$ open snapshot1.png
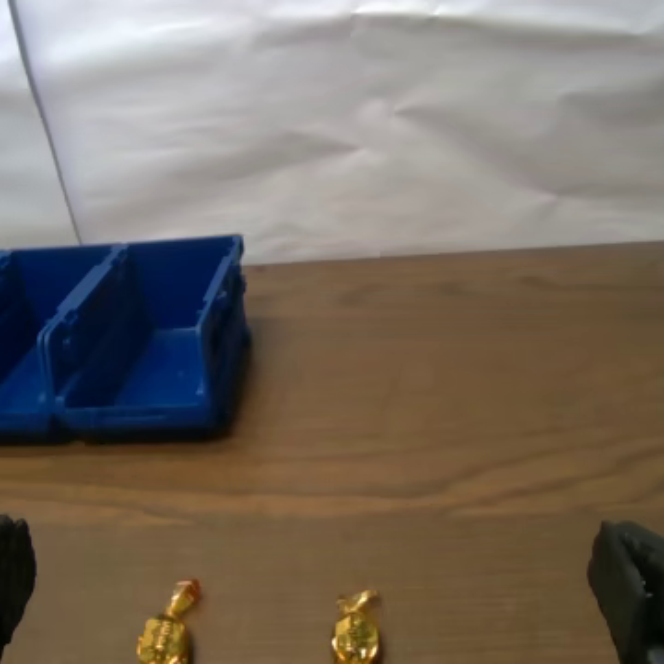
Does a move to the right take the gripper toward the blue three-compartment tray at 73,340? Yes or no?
No

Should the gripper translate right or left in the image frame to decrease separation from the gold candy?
Left

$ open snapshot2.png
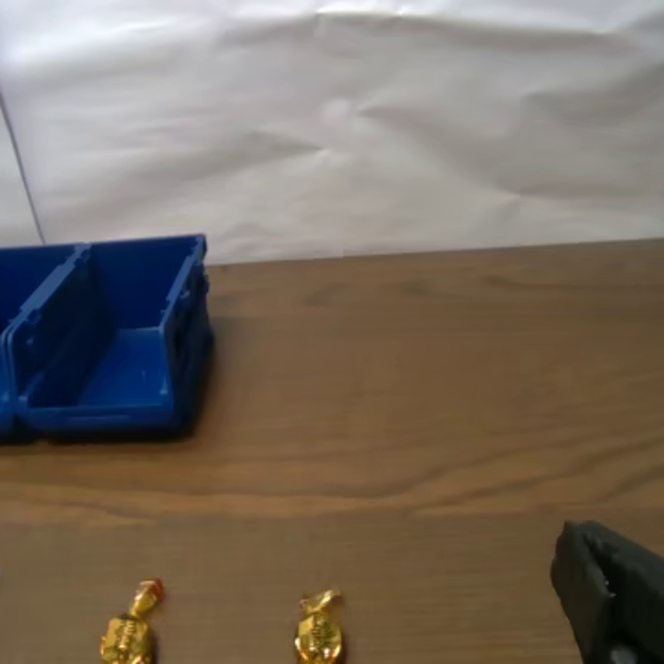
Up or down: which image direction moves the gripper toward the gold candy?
Down

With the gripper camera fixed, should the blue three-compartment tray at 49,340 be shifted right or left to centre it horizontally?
Right

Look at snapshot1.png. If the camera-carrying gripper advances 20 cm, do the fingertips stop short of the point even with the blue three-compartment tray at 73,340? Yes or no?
Yes

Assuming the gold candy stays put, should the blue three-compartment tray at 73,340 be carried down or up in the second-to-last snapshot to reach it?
Down

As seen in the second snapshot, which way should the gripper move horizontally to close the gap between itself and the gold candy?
Right

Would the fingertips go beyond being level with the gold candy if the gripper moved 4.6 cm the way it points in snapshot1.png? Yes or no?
No

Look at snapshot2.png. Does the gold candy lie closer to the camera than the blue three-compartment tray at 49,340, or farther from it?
Closer

